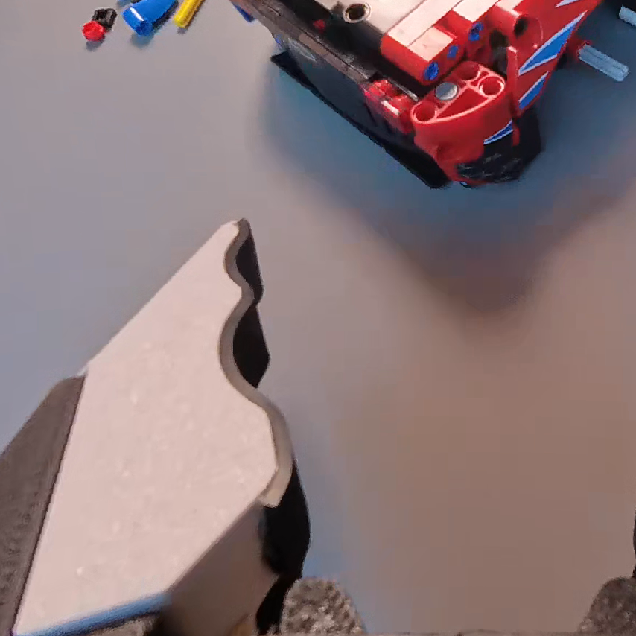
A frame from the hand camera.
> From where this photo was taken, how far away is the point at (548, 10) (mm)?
137 mm
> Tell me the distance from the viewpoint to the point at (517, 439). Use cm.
14.7 cm
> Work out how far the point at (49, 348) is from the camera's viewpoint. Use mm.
214 mm
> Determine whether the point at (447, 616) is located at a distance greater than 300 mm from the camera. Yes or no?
No
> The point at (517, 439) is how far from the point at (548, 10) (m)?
0.110 m
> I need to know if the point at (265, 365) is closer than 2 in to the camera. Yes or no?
No
